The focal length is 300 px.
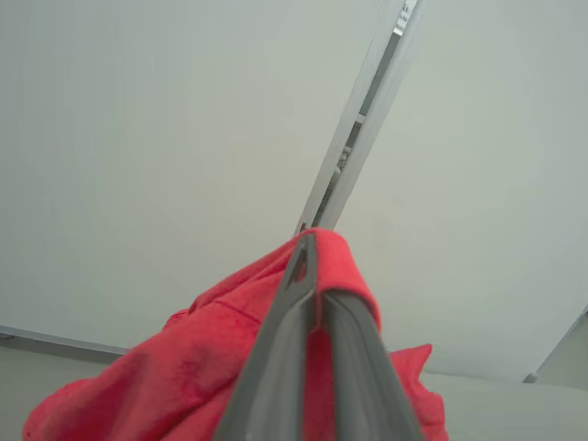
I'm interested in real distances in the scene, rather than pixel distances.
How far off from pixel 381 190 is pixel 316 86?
0.842ft

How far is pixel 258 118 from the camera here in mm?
567

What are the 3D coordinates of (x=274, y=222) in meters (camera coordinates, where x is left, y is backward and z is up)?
(0.041, -0.653, -0.005)

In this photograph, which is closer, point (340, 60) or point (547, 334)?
point (340, 60)

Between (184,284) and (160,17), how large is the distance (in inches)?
20.03

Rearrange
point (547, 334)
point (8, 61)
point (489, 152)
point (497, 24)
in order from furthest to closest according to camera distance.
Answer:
point (547, 334) → point (489, 152) → point (497, 24) → point (8, 61)

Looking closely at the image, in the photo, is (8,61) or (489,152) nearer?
(8,61)

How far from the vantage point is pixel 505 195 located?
2.257 ft

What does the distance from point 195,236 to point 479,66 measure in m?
0.671

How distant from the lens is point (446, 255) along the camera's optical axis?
2.392 feet

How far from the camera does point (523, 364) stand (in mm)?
919

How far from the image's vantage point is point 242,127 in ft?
1.867

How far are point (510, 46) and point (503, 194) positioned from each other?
0.320 meters

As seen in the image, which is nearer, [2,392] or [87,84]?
[87,84]

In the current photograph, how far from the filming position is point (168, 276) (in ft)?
2.170

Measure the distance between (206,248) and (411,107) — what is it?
517 millimetres

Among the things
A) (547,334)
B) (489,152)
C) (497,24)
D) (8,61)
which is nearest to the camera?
(8,61)

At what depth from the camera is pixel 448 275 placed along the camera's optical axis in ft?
2.467

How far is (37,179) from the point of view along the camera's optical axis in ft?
1.815

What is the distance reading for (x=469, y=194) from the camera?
0.676 meters

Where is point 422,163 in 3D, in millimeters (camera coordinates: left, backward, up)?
(-281, -637, 124)

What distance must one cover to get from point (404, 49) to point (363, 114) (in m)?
0.135

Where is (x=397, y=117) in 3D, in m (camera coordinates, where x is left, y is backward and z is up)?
(-0.210, -0.595, 0.208)
